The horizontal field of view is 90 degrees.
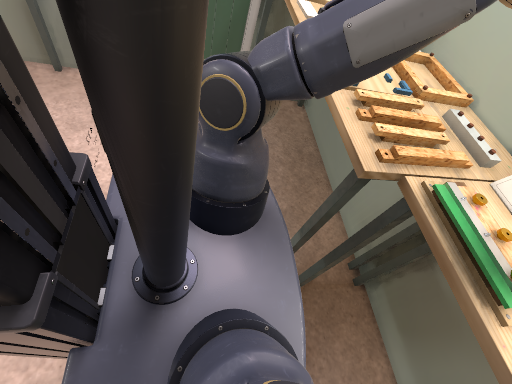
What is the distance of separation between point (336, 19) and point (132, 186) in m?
0.258

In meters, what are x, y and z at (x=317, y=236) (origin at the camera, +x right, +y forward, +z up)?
(0.350, 1.445, -0.253)

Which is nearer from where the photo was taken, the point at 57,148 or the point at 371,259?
the point at 57,148

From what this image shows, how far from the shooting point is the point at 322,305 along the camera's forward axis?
123.2 cm

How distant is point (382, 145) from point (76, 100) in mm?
1748

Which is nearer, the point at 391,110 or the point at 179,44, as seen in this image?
the point at 179,44

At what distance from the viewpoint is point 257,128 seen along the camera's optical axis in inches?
13.20

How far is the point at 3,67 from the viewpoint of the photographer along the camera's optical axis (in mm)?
142

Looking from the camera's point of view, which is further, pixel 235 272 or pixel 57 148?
pixel 235 272

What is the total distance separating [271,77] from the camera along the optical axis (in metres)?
0.296

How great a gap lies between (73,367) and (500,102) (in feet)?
3.922

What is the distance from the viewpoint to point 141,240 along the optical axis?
22.0 centimetres

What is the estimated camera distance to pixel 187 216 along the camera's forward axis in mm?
217

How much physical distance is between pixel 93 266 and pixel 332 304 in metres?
1.197

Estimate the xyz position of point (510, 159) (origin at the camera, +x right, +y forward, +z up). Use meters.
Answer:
(0.744, 0.742, 0.095)

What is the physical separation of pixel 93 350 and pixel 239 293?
0.616 feet

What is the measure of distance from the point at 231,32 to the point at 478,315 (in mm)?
1806

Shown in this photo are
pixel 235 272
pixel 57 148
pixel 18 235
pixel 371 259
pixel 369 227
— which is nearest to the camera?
pixel 18 235

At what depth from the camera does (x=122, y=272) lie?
35.3 cm

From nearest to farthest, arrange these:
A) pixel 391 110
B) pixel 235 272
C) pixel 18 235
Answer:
1. pixel 18 235
2. pixel 235 272
3. pixel 391 110

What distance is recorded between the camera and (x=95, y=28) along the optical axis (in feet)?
0.264

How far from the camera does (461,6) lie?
0.715 ft

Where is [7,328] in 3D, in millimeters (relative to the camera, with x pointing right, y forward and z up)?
(-173, 176, -95)
